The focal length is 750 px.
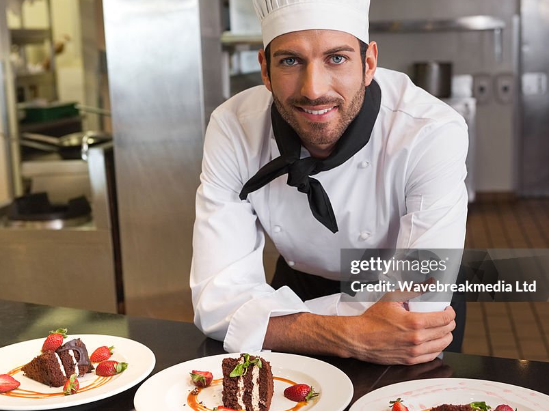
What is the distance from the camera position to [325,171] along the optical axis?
183 centimetres

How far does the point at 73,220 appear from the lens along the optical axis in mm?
3635

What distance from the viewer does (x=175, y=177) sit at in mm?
3353

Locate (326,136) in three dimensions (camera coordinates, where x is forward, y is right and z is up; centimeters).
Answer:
(175, 12, 16)

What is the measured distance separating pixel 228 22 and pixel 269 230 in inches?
91.8

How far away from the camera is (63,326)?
69.3 inches

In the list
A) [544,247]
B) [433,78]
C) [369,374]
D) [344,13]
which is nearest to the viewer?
[369,374]

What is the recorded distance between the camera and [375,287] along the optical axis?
5.57 ft

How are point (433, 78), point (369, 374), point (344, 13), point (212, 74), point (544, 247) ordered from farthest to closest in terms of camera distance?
point (433, 78), point (544, 247), point (212, 74), point (344, 13), point (369, 374)

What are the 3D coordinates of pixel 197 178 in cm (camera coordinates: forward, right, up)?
(332, -34, 12)

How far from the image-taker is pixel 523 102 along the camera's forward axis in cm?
690

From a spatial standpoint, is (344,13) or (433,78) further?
(433,78)

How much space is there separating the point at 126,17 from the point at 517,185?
4856 millimetres

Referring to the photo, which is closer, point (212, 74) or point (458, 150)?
point (458, 150)

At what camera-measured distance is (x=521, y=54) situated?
679 centimetres

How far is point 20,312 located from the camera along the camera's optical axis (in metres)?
1.88

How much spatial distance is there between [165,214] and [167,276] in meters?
0.30

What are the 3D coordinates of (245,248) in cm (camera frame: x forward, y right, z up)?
(183, -7, -10)

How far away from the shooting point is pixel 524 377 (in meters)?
1.37

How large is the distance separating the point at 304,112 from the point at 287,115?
0.19 ft

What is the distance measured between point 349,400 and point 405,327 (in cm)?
28

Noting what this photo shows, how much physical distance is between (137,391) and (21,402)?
0.68ft

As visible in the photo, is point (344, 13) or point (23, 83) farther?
point (23, 83)
